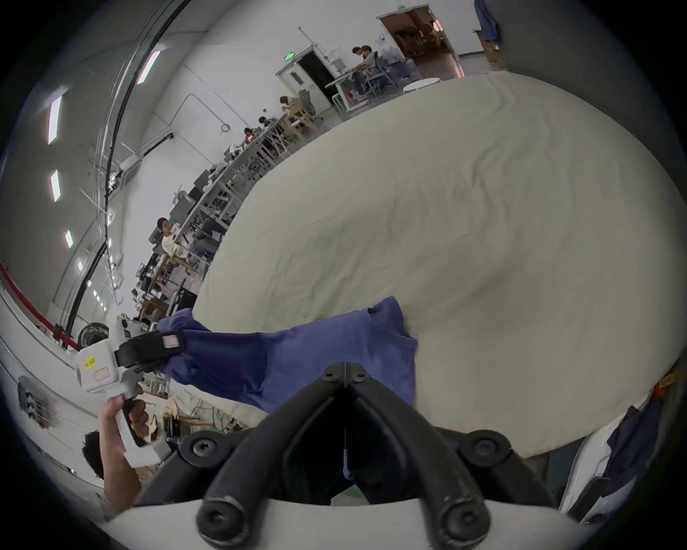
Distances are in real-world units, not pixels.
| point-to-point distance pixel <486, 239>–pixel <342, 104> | 199.3 in. |
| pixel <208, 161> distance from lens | 253.4 in. |
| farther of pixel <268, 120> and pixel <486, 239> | Pixel <268, 120>. |
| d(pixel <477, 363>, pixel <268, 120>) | 262.7 in. |
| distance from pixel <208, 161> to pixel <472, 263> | 384.2 in. |
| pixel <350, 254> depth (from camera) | 15.9 in. |
